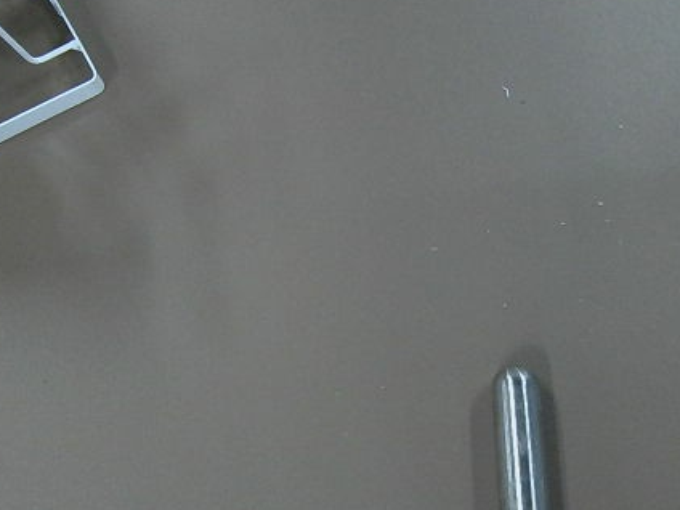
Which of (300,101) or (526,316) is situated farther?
(300,101)

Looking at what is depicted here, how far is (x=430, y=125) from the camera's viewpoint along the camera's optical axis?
1.382ft

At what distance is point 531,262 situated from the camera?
402 mm

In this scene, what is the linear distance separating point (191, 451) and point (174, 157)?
0.16m

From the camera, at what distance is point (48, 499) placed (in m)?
0.37

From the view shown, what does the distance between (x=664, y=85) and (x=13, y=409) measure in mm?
397

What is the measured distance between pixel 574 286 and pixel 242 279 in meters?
0.18

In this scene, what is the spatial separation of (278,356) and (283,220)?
74mm

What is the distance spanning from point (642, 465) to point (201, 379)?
0.23 m

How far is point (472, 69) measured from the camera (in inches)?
16.93

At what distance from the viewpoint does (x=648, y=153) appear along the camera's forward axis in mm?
418

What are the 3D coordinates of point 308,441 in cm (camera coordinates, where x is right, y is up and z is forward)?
(-1.6, -9.4, 37.8)

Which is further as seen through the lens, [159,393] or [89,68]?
[89,68]

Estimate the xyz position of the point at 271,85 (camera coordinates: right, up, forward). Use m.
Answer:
(-0.038, 0.096, 0.426)

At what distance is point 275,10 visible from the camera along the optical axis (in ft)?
1.44

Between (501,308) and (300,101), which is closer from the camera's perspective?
(501,308)

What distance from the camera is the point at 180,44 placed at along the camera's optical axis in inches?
17.00

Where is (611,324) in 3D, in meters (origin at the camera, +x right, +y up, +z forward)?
(0.146, -0.038, 0.394)

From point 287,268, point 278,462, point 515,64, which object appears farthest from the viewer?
point 515,64

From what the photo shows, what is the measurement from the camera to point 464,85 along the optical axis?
427 mm

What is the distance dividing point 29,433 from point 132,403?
0.05 m

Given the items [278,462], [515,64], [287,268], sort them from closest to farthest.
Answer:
1. [278,462]
2. [287,268]
3. [515,64]

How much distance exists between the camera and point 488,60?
1.416ft
